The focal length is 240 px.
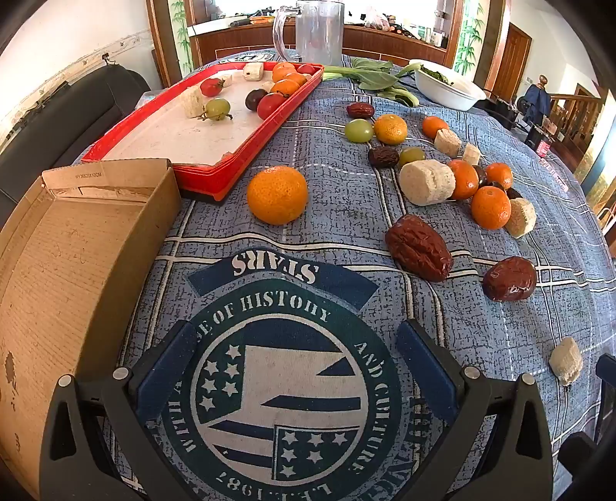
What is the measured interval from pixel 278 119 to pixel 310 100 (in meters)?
0.107

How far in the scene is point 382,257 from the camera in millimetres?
131

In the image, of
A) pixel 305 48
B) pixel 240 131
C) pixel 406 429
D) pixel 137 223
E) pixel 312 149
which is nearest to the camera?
pixel 406 429

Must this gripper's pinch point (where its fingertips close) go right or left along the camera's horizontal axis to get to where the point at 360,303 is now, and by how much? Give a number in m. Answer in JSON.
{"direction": "right", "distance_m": 0.033}

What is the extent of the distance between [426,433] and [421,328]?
5.6 centimetres

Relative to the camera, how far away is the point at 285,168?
13.1cm

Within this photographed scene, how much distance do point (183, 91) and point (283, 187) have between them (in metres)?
0.309

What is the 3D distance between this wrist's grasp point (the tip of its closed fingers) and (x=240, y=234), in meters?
0.057

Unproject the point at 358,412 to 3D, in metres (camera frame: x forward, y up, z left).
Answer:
(0.088, -0.072, -0.028)

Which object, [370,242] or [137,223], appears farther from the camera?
[370,242]

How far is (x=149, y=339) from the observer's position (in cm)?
10.4

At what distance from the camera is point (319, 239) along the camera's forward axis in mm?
138

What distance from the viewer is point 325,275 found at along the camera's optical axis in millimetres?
126

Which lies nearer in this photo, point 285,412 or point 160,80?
point 285,412

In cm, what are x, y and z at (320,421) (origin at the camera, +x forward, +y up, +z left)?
(8.6, -7.5, -1.1)

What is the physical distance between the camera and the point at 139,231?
0.108 metres

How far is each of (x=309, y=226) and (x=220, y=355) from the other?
8.9 cm

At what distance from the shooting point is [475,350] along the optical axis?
90mm

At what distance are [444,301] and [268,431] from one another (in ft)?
0.374

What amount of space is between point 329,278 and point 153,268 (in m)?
0.106

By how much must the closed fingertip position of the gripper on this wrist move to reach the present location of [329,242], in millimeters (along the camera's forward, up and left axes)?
(6, 41, -19)

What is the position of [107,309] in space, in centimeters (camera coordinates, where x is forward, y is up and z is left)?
(8.7, -2.8, 9.2)

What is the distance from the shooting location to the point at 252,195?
0.414 feet

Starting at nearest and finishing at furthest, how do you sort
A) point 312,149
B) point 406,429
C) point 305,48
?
point 406,429, point 312,149, point 305,48

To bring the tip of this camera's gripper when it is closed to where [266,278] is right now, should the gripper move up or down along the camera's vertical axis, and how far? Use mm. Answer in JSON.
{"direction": "up", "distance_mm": 22}

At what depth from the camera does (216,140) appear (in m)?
0.199
